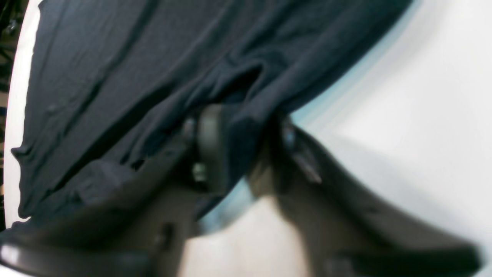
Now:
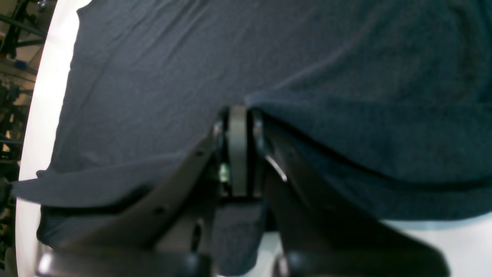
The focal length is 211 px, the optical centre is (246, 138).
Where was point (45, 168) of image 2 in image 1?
[19, 145]
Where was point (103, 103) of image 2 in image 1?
[58, 56]
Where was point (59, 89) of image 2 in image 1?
[22, 75]
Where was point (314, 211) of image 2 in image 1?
on the gripper
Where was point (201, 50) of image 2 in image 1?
out of view
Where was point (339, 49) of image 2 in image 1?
out of view
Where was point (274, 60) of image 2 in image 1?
out of view
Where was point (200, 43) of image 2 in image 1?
out of view
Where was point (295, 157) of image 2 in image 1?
on the gripper
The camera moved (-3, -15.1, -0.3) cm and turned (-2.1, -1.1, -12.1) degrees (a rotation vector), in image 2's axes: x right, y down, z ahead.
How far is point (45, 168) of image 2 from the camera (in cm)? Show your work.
In image 1: (19, 145)
Lens distortion: small
Corrected for the turn = (19, 145) rotated by (2.1, 1.1, 12.1) degrees = (31, 91)
Disparity in y = 91 − 168 = -77 px
Pixels from centre = 91 − 138 = -47 px
Depth = (focal length × move down − pixels from centre × move ahead) / disparity = (211 × (-15.1) − (-47) × (-0.3)) / (-77) = (-3186.1 − 14.1) / (-77) = -3200.2 / (-77) = 41.6 cm
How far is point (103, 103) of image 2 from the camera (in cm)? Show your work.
In image 1: (58, 56)
Lens distortion: small
Corrected for the turn = (58, 56) rotated by (2.1, 1.1, 12.1) degrees = (84, 11)
Disparity in y = 11 − 103 = -92 px
Pixels from centre = 11 − 138 = -127 px
Depth = (focal length × move down − pixels from centre × move ahead) / disparity = (211 × (-15.1) − (-127) × (-0.3)) / (-92) = (-3186.1 − 38.1) / (-92) = -3224.2 / (-92) = 35.0 cm
